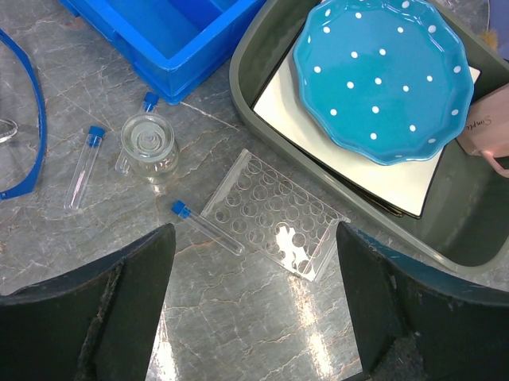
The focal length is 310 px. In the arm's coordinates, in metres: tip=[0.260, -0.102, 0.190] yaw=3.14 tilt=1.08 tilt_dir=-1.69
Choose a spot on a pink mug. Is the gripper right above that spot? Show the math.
Pink mug: pixel (483, 138)
Where the gripper would land: (221, 241)
Gap right in the image ≈ 0.297 m
Gap up in the image ≈ 0.117 m
Image right, in the arm's axes = (cos(yaw), sin(yaw)) = (cos(3.14), sin(3.14)) = (-1.000, 0.002)
Image up, in the arm's axes = (-sin(yaw), cos(yaw)) = (-0.002, -1.000)
Move = gap right × image right + gap up × image up = 0.297 × (-1.000, 0.002) + 0.117 × (-0.002, -1.000) = (-0.297, -0.116) m
Target = tip + move = (0.260, -0.102) + (-0.297, -0.116) = (-0.037, -0.218) m
Distance to move = √((-0.297)² + (-0.116)²) = 0.319 m
Lined up (within 0.02 m)? 0.319 ≥ 0.02, so no
